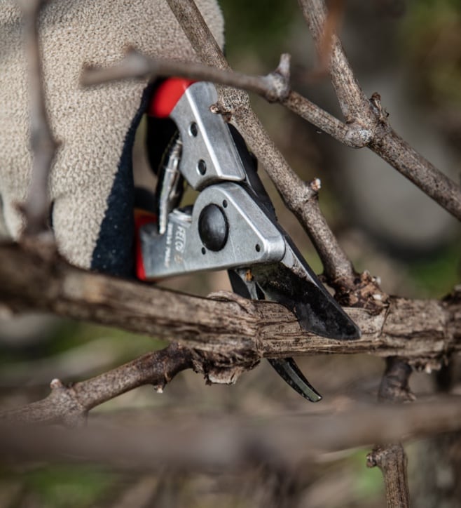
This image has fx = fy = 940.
The red pruner handle near [138, 247] — depth?
Options: 39.8 centimetres | 5.2 centimetres | 20.1 centimetres | 10.2 centimetres
39.8 centimetres

What's the range from the camera to the black pivot nut?
Options: 34.8 centimetres | 103.2 centimetres | 20.2 centimetres | 59.9 centimetres
34.8 centimetres

What distance separates the metal pruner body from the camera?
Options: 34.2 centimetres | 130.7 centimetres | 83.6 centimetres | 53.5 centimetres
34.2 centimetres

Am I right that point [231, 358] is closer to the camera than point [144, 221], or not?
Options: Yes | No
Yes

From the camera, how far is point [57, 34]?
Options: 61.2 centimetres | 35.2 centimetres
35.2 centimetres

